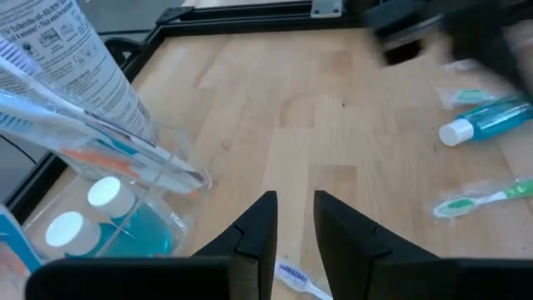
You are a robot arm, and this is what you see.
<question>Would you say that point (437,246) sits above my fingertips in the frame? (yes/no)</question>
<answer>no</answer>
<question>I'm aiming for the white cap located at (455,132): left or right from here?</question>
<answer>right</answer>
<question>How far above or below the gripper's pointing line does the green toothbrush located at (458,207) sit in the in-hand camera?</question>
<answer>down by 0.063 m</answer>
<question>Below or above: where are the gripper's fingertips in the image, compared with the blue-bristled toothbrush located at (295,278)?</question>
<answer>above</answer>
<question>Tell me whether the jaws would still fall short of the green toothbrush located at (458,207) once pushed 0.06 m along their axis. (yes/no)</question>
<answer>yes</answer>
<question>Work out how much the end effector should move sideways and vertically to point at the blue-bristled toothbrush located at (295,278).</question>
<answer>right by 0.010 m, down by 0.103 m</answer>
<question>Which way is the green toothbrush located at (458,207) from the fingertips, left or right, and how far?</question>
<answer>right by 0.148 m</answer>
